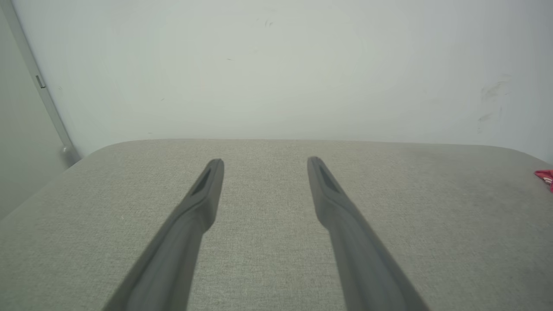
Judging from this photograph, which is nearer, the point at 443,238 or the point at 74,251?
the point at 74,251

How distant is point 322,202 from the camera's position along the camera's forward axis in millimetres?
80

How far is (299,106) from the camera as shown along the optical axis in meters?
0.657

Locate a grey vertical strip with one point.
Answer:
(38,82)

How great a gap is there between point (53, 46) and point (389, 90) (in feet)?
3.211

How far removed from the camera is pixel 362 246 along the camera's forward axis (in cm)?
6.0

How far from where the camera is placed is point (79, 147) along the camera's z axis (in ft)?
2.321

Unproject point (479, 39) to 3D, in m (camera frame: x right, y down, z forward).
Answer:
(0.597, -0.320, 0.583)

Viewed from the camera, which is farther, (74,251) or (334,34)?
(334,34)

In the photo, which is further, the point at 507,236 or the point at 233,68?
the point at 233,68

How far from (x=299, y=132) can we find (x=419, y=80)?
40.0 centimetres

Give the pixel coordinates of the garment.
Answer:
(545, 176)

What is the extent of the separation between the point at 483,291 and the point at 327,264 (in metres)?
0.167

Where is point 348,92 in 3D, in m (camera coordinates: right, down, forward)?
(0.224, -0.173, 0.642)

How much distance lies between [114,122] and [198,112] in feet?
0.921

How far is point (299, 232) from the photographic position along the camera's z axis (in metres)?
0.262

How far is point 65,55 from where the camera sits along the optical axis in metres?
0.565

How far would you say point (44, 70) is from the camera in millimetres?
582

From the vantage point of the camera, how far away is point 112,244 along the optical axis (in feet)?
0.791
